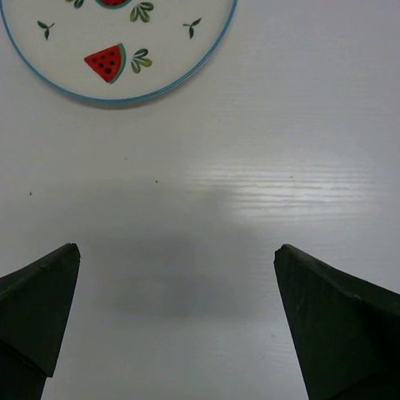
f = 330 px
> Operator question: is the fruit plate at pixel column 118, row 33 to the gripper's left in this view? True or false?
true
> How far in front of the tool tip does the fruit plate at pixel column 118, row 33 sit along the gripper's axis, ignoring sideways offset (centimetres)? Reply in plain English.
Along where the gripper points, the separation between its tips and the fruit plate at pixel column 118, row 33 is 22.6 centimetres.
